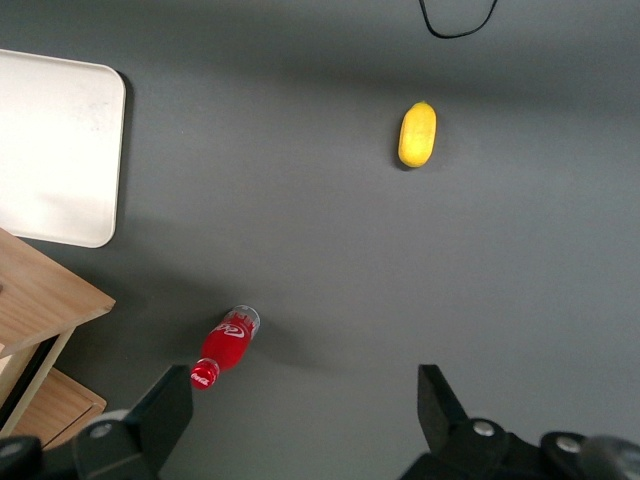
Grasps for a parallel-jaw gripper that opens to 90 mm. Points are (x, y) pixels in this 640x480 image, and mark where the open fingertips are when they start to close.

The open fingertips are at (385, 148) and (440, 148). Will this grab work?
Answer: Yes

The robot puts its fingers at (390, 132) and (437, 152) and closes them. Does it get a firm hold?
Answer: Yes

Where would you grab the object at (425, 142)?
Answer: [[391, 134], [437, 138]]

